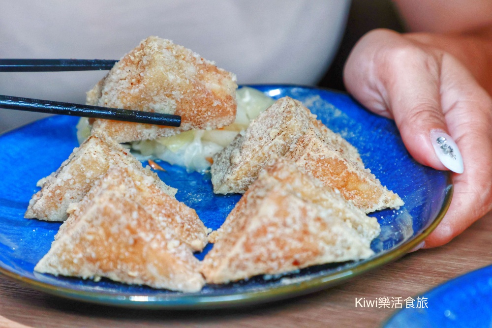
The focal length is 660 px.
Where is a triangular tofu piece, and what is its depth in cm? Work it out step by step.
Position in the image: (286, 229)
Edges: (206, 254), (375, 219)
Size in the image = sqrt((375 - 206)^2 + (254 - 219)^2) = 173 px
Real size ≈ 5.5 cm
Distance from the camera = focal length * real size / size in the image = 660 * 5.5 / 173 = 21.0 cm
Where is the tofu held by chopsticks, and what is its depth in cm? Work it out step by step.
Position in the image: (165, 91)
Edges: (88, 94), (235, 88)
Size in the image = sqrt((235 - 88)^2 + (94 - 88)^2) = 147 px
Real size ≈ 6.2 cm
Distance from the camera = focal length * real size / size in the image = 660 * 6.2 / 147 = 27.8 cm
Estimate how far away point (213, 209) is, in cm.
26.4
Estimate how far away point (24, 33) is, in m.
0.35
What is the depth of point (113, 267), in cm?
21.5
